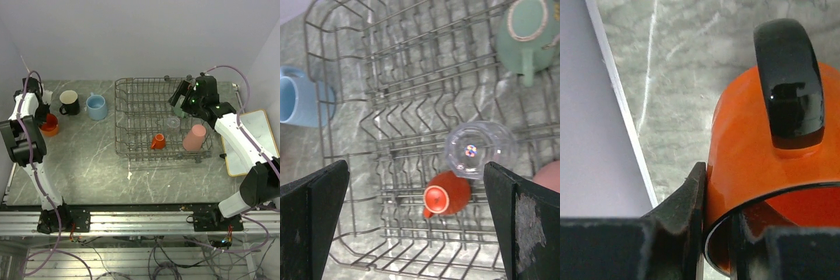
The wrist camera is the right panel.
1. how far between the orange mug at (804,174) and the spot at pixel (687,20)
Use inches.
That's roughly 4.8 in.
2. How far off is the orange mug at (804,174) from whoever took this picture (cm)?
7.9 cm, roughly.
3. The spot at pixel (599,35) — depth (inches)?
Approximately 7.7 in.
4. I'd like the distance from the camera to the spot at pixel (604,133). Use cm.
Approximately 23.9 cm.
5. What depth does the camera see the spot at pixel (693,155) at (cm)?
About 21.9 cm.
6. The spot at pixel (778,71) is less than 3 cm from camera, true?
No.
